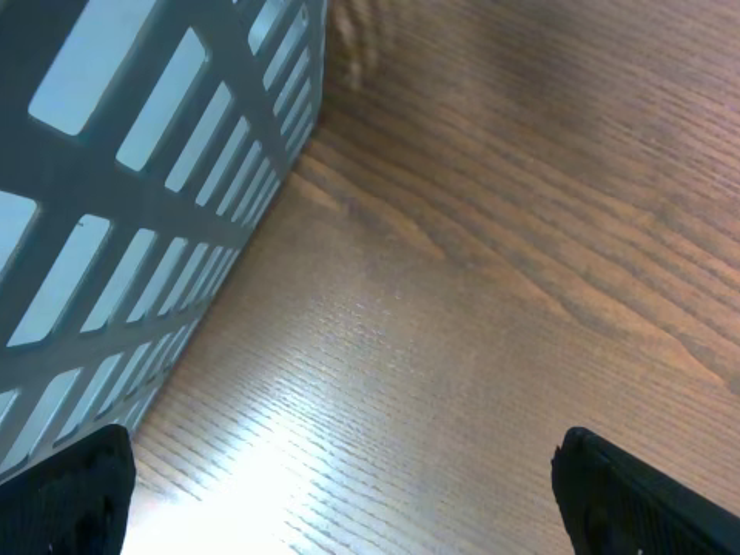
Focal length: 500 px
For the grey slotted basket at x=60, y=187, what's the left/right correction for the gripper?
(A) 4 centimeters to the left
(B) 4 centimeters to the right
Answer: (A) 4 centimeters to the left
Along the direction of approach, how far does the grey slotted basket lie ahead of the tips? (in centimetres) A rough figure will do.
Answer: 1 centimeter
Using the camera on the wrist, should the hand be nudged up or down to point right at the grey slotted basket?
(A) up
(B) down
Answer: (A) up
